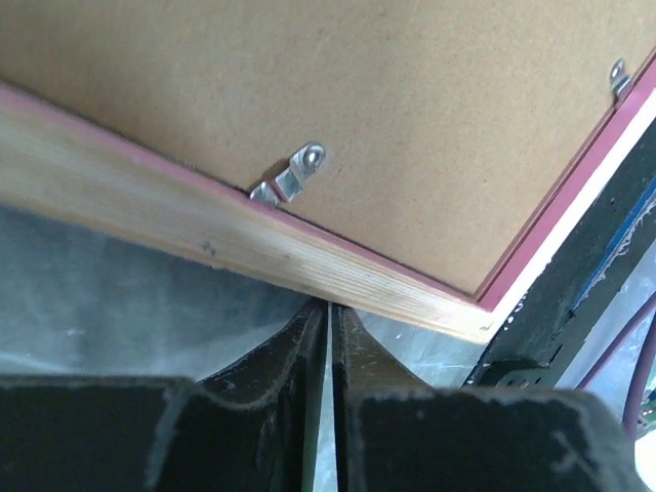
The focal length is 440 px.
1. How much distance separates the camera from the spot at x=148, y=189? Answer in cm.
9.4 cm
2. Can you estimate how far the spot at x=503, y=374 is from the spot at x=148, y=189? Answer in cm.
22.8 cm
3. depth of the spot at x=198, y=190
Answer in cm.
10.0 cm
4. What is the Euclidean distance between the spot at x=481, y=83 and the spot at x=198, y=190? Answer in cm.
8.7 cm
